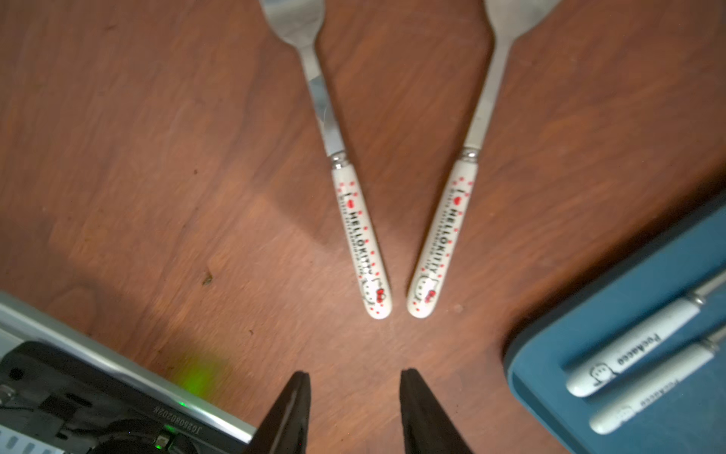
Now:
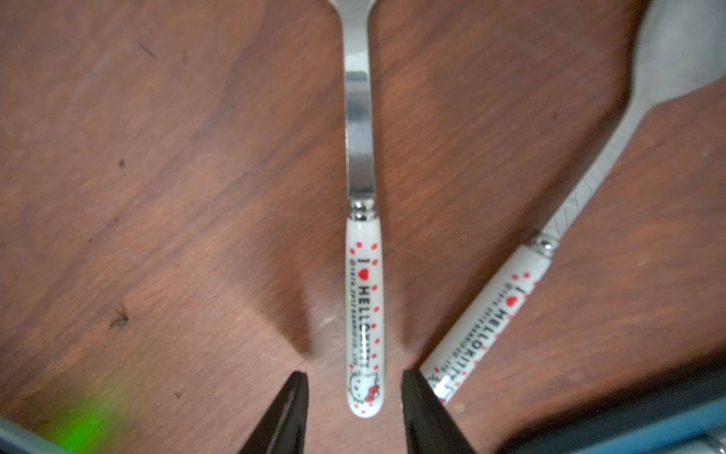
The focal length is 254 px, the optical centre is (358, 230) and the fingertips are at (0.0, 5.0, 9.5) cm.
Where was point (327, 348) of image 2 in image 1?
[344, 273]
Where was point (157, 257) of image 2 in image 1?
[224, 228]
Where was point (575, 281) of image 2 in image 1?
[513, 180]
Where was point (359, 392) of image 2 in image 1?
[370, 296]
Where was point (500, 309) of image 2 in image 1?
[451, 209]
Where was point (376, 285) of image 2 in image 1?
[360, 210]
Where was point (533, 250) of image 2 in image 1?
[463, 161]
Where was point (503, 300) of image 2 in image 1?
[451, 201]
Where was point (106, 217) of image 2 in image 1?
[191, 208]
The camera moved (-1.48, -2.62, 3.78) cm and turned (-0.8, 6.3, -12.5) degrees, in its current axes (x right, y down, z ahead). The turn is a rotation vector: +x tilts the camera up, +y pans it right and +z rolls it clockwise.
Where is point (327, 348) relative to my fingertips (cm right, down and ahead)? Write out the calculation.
Same point in image 1: (344, 273)
Lens distortion: small
Without the rotation = (344, 273) rotated by (0.8, -6.3, 12.5) degrees = (307, 263)
Disparity in y = 263 − 348 = -85 px
Pixels from centre = 263 − 230 = 33 px
Depth = (focal length × move down − pixels from centre × move ahead) / disparity = (254 × (-2.62) − 33 × 3.78) / (-85) = (-665.48 − 124.74) / (-85) = -790.22 / (-85) = 9.3 cm
Right of the camera ≈ -1.1 cm
Down from the camera ≈ 4.0 cm
From the fingertips = (right, down, depth) − fingertips = (-1.1, 4.0, 9.3) − (0.0, 5.0, 9.5) = (-1.1, -1.0, -0.2) cm
Between the fingers? maybe
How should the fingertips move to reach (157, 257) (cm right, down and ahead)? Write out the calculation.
Same point in image 1: (224, 228)
Lens distortion: small
Without the rotation = (224, 228) rotated by (0.8, -6.3, 12.5) degrees = (190, 190)
Disparity in y = 190 − 257 = -67 px
Pixels from centre = 190 − 230 = -40 px
Depth = (focal length × move down − pixels from centre × move ahead) / disparity = (254 × (-2.62) − (-40) × 3.78) / (-67) = (-665.48 − (-151.2)) / (-67) = -514.28 / (-67) = 7.7 cm
Right of the camera = (x − centre x) × depth / focal length = (157 − 358) × 7.7 / 254 = -6.1 cm
Down from the camera = (y − centre y) × depth / focal length = (257 − 230) × 7.7 / 254 = 0.8 cm
From the fingertips = (right, down, depth) − fingertips = (-6.1, 0.8, 7.7) − (0.0, 5.0, 9.5) = (-6.1, -4.2, -1.8) cm
Between the fingers? no
